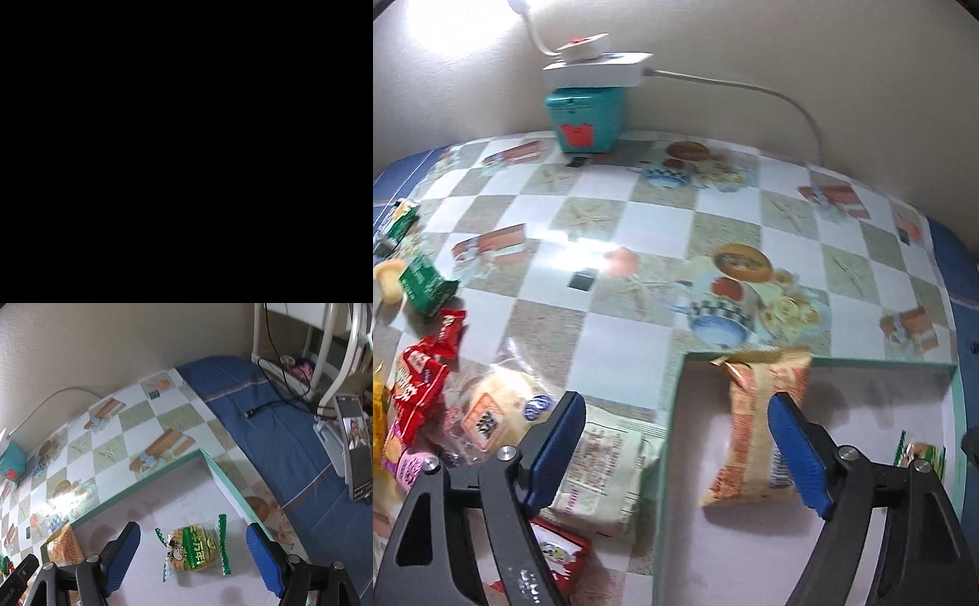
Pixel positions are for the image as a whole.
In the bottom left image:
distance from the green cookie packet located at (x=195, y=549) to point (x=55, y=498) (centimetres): 27
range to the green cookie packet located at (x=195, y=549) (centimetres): 15
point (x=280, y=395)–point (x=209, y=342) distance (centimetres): 23
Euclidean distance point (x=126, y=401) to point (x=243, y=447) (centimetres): 25
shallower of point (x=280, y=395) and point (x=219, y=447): point (x=219, y=447)
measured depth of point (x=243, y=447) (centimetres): 24
